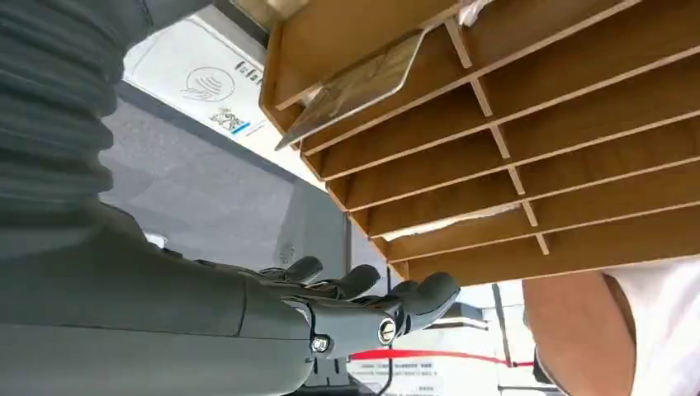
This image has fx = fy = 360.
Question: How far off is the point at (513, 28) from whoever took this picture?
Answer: 15 cm

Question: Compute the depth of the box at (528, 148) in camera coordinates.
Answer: 17 cm

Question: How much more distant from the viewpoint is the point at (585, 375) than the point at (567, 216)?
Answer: 34 cm

